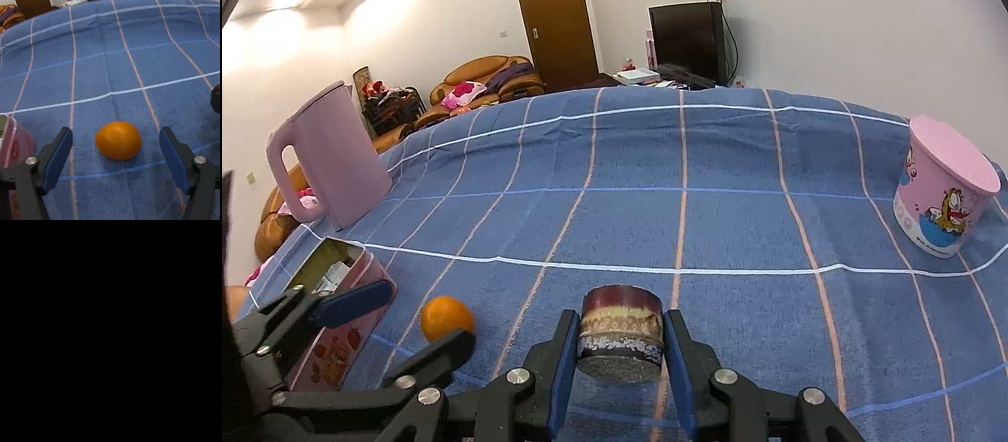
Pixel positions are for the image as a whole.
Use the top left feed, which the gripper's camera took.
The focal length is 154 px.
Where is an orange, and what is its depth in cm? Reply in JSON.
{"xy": [119, 140], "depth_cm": 11.8}
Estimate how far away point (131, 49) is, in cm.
24.9
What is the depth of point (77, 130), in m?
0.156
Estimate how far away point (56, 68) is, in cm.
23.7
